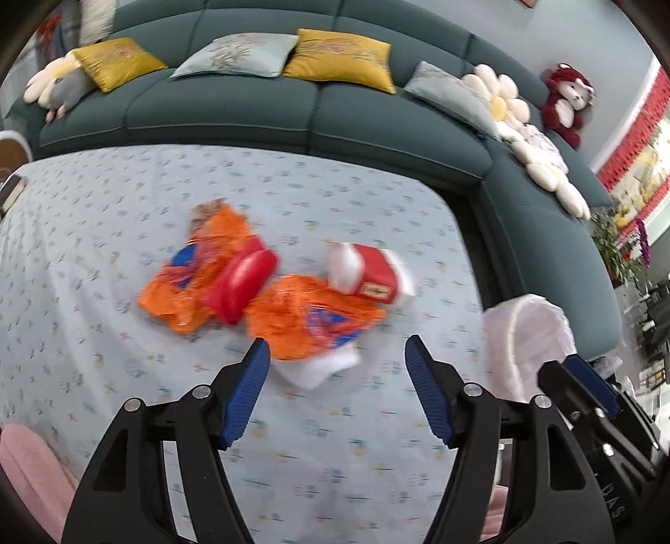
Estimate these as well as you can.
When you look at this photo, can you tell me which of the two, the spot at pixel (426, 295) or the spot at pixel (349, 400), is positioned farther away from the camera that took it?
The spot at pixel (426, 295) is further away.
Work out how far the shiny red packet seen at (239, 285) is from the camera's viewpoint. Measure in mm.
238 mm, roughly.
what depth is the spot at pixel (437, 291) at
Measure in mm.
The spot at pixel (437, 291) sits about 334 mm away.
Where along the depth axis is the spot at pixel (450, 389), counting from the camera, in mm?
It's roughly 76 mm from the lens.
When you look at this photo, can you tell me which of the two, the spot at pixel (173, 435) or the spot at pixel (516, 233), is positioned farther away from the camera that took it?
Farther: the spot at pixel (516, 233)
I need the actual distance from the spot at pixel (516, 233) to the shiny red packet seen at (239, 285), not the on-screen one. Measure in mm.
~812 mm
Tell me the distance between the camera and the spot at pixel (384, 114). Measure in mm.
It's 734 mm away.
